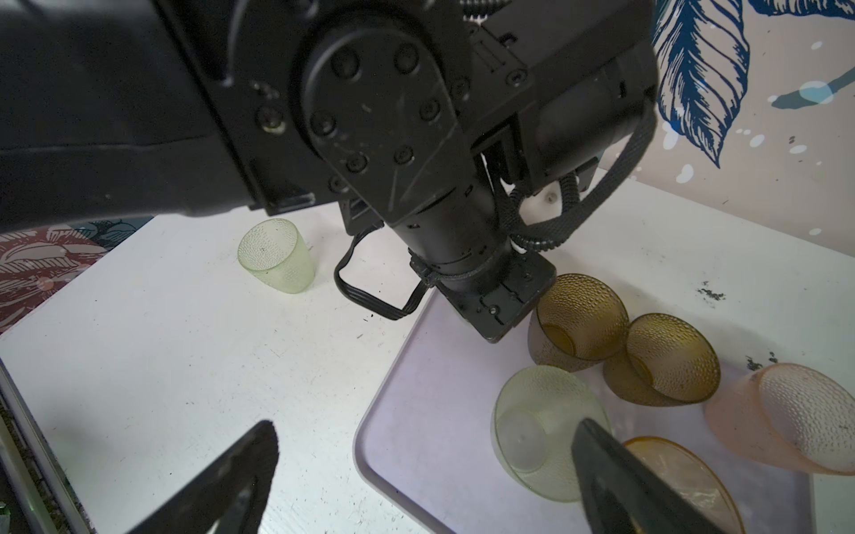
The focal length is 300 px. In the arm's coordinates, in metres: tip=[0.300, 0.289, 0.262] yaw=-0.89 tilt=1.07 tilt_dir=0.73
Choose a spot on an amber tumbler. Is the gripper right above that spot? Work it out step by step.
Amber tumbler: at (580, 319)
Where the gripper would land: (446, 464)
Gap right in the image ≈ 0.149 m
Gap up in the image ≈ 0.119 m
Image right, in the arm's axes = (cos(yaw), sin(yaw)) = (cos(-0.89), sin(-0.89)) = (0.629, -0.777)
Image up, in the arm's axes = (-sin(yaw), cos(yaw)) = (0.777, 0.629)
Move = gap right × image right + gap up × image up = 0.149 × (0.629, -0.777) + 0.119 × (0.777, 0.629) = (0.186, -0.041) m
Target = tip + move = (0.300, 0.289) + (0.186, -0.041) = (0.486, 0.248) m
Length of the move = √(0.186² + (-0.041)²) = 0.190 m
Lined up (within 0.02 m)? 0.190 ≥ 0.02, so no
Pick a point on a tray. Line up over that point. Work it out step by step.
Tray: at (423, 453)
Where the gripper would land: (446, 464)
Gap right in the image ≈ -0.023 m
Gap up in the image ≈ 0.010 m
Image right, in the arm's axes = (cos(yaw), sin(yaw)) = (cos(-0.89), sin(-0.89)) = (0.629, -0.777)
Image up, in the arm's axes = (-sin(yaw), cos(yaw)) = (0.777, 0.629)
Move = gap right × image right + gap up × image up = -0.023 × (0.629, -0.777) + 0.010 × (0.777, 0.629) = (-0.007, 0.024) m
Target = tip + move = (0.300, 0.289) + (-0.007, 0.024) = (0.293, 0.313) m
Length of the move = √((-0.007)² + 0.024²) = 0.025 m
Lined up before the move (within 0.02 m)? 0.025 ≥ 0.02, so no
